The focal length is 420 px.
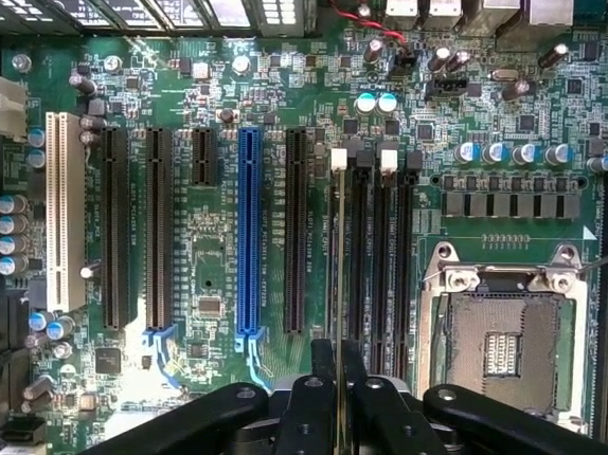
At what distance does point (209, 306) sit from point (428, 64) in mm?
148

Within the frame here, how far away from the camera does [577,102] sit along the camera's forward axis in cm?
18.6

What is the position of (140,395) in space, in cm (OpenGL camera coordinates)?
(-7.7, -7.9, -19.5)

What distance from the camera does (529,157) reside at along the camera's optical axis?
18.0 cm

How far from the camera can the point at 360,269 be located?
0.618 feet

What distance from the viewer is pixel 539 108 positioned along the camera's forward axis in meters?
0.186

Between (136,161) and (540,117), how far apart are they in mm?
185

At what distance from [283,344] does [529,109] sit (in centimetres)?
15.5

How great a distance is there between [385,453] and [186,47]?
179 millimetres

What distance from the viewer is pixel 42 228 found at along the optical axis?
19.1 cm

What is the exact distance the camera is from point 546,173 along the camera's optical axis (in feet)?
0.614

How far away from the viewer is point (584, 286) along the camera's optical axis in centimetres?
18.8

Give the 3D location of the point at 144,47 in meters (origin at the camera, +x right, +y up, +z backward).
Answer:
(-0.072, 0.082, -0.187)

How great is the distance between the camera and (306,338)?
193 millimetres

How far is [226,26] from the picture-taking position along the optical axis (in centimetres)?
17.9

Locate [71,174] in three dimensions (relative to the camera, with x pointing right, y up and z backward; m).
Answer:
(-0.101, 0.023, -0.179)

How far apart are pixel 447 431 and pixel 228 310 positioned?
11.9cm

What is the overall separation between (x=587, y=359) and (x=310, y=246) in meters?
0.138
